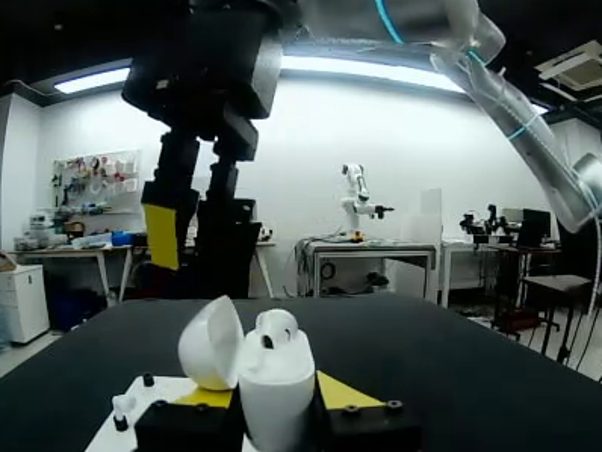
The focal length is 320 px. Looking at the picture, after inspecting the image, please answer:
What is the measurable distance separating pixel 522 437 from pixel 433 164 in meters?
3.51

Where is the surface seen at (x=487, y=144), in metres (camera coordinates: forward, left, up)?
(3.434, -2.345, 1.069)

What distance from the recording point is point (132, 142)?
2961mm

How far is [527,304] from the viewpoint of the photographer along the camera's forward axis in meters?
2.92

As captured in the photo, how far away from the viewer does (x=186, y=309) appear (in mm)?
588

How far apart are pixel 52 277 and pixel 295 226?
2.70 meters

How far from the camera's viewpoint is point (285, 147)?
314.0 cm

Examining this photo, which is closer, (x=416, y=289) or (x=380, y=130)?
(x=416, y=289)

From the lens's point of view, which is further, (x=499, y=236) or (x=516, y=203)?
(x=516, y=203)

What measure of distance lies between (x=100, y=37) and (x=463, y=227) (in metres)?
4.20

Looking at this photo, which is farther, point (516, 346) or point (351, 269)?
point (351, 269)

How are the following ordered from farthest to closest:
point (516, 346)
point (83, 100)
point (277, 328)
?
point (83, 100), point (516, 346), point (277, 328)

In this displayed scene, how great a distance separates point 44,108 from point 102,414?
4.34 m

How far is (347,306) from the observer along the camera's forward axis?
628mm

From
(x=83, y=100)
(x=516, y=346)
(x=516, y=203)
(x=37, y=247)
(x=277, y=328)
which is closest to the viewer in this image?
(x=277, y=328)

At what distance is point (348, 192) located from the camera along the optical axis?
2899 mm

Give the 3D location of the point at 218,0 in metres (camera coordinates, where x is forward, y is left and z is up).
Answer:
(0.184, 0.056, 0.166)

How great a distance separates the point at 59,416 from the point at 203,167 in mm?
3040

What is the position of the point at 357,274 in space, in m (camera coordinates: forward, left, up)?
(3.218, -0.585, -0.490)

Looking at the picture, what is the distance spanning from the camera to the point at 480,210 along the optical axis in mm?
3362

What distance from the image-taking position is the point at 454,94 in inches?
134.63

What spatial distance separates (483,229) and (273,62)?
3.12 meters

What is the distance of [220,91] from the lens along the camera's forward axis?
173mm
